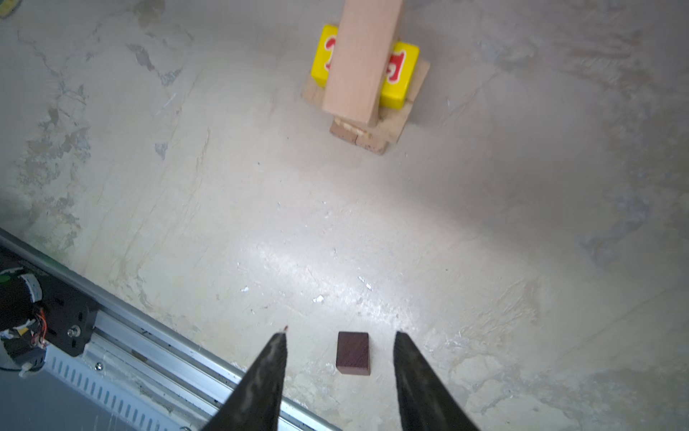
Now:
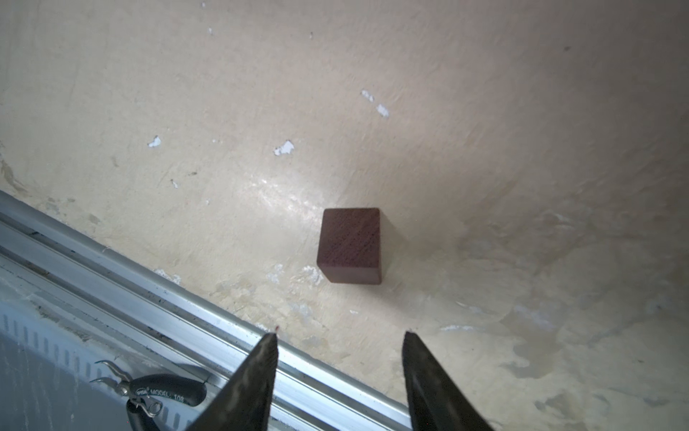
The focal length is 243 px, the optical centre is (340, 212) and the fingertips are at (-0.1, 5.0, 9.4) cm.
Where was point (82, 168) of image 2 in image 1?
[195, 298]
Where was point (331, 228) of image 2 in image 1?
[343, 344]
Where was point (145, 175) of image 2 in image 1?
[235, 306]
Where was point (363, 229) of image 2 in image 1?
[360, 346]
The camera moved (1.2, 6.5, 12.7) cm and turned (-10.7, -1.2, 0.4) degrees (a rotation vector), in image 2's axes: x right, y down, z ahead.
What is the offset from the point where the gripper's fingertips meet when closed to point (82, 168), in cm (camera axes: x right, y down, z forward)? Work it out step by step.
Same point in image 1: (195, 298)
Lens distortion: small
Corrected for the turn = (195, 298) rotated by (10.7, 1.2, -0.4) degrees = (209, 250)
Shift in x = 209 - 82 = 127 px
Pixels from centre = 209 - 340 = -131 px
Depth = (focal length * move right - pixels from centre * move ahead) / shift = (243 * 1.2 - (-131) * 12.7) / 127 = (291.6 - (-1663.7)) / 127 = 1955.3 / 127 = 15.4 cm
Right of the camera ~ -16.4 cm
Down from the camera ~ -2.6 cm
Offset = (right, down, depth) - fingertips = (-16.4, -2.6, 15.4) - (-0.1, 5.0, 9.4) = (-16.3, -7.6, 6.0) cm
Between the fingers? no
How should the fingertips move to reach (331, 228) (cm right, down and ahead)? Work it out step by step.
Same point in image 1: (343, 344)
Lens distortion: small, but non-square pixels can throw off triangulation
Estimated depth ~ 12.3 cm
Right of the camera = (x - centre x) * depth / focal length = (331 - 340) * 12.3 / 243 = -0.5 cm
Down from the camera = (y - centre y) * depth / focal length = (228 - 212) * 12.3 / 243 = 0.8 cm
Offset = (right, down, depth) - fingertips = (-0.5, 0.8, 12.3) - (-0.1, 5.0, 9.4) = (-0.4, -4.2, 2.9) cm
Between the fingers? no
